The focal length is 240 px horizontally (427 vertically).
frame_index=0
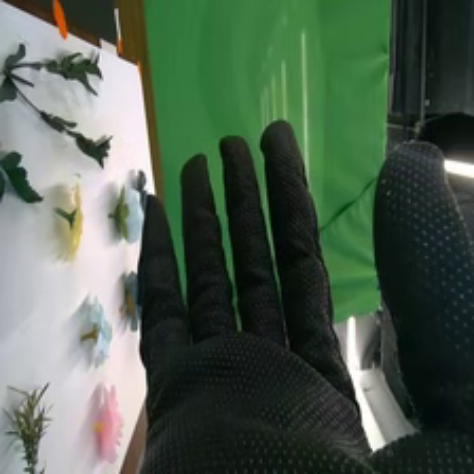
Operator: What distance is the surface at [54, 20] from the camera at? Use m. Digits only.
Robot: 0.248
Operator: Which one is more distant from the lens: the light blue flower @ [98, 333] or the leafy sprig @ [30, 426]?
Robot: light blue flower
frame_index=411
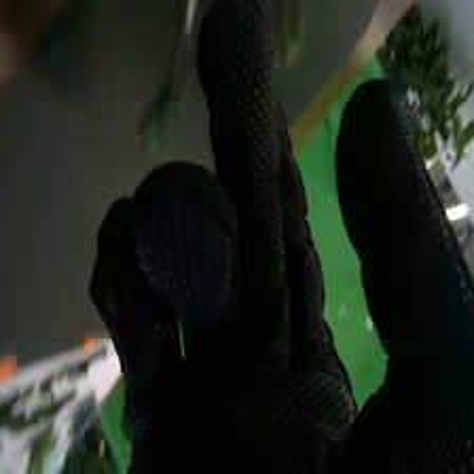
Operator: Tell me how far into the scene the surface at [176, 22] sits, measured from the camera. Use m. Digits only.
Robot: 0.126
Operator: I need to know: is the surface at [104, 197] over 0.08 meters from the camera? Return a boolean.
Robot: true
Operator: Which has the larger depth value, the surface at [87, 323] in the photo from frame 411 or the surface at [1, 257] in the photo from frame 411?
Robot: surface at [87, 323] in the photo from frame 411
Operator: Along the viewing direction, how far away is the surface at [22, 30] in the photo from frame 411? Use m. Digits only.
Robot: 0.084
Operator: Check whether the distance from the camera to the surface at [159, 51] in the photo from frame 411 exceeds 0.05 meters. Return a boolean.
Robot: true
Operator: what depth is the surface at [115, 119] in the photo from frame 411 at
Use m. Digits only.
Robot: 0.130
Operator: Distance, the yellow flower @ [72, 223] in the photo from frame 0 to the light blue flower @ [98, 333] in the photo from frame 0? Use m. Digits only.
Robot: 0.077
